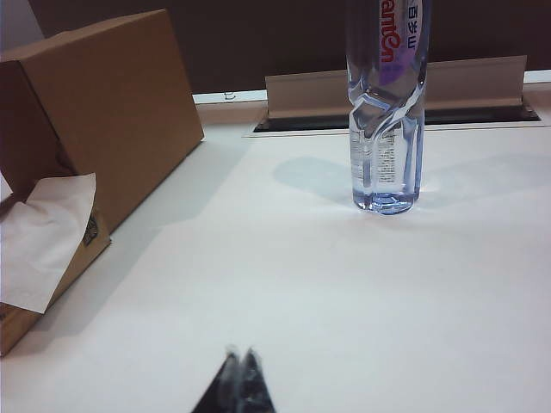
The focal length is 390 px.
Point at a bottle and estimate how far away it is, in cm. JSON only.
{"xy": [387, 33], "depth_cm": 27.5}
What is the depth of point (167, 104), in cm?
47.7
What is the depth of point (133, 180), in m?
0.420
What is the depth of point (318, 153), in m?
0.483
